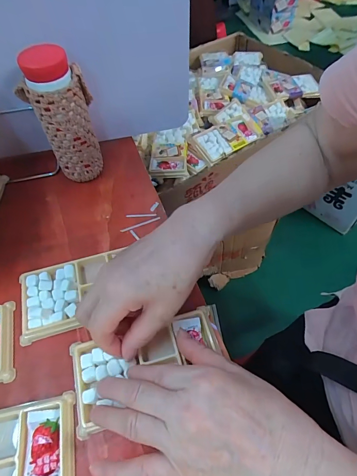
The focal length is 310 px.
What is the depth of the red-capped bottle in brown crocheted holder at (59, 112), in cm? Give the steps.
Opposite edges: (23, 49), (99, 175)
True size: about 17.9 cm
Size in pixels = sqrt((99 - 23)^2 + (175 - 49)^2) = 147 px
Distance = focal length * true size / size in pixels = 310 * 17.9 / 147 = 37.7 cm
